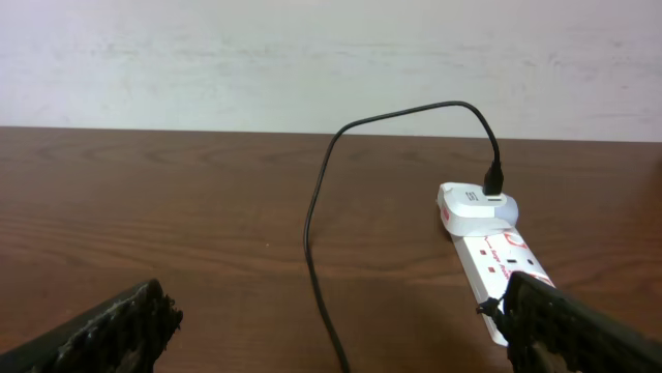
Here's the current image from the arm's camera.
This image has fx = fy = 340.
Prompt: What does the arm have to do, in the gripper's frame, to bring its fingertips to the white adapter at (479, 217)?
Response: 144 millimeters right, 90 millimeters down, 208 millimeters forward

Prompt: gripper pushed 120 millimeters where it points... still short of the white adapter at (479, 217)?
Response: yes

